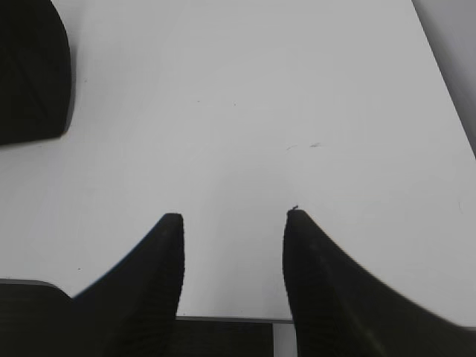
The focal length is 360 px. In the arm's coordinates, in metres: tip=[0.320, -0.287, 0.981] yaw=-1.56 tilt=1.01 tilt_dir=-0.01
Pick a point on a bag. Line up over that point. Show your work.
Bag: pixel (30, 74)
Where the gripper would land: (223, 339)
Gap right in the image ≈ -0.187 m
Gap up in the image ≈ 0.221 m
Image right, in the arm's axes = (cos(yaw), sin(yaw)) = (cos(-1.56), sin(-1.56)) = (0.011, -1.000)
Image up, in the arm's axes = (-sin(yaw), cos(yaw)) = (1.000, 0.011)
Move = gap right × image right + gap up × image up = -0.187 × (0.011, -1.000) + 0.221 × (1.000, 0.011) = (0.219, 0.189) m
Goal = tip + move = (0.320, -0.287) + (0.219, 0.189) = (0.539, -0.098) m
Length of the move = √(0.219² + 0.189²) = 0.289 m
Already lined up (within 0.02 m)? 0.289 ≥ 0.02, so no
